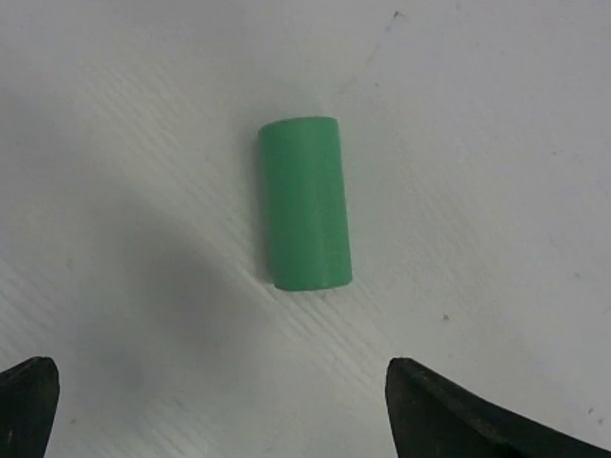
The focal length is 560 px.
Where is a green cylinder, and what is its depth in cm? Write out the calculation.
Position in the image: (302, 202)
Opposite edges: (294, 118), (310, 290)
Size in the image = sqrt((310 - 294)^2 + (290 - 118)^2) = 173 px
Actual size: about 6.0 cm
Distance from the camera = focal length * actual size / size in the image = 560 * 6.0 / 173 = 19.4 cm
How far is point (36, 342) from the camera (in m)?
0.207
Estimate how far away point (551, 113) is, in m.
0.229
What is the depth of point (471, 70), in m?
0.221
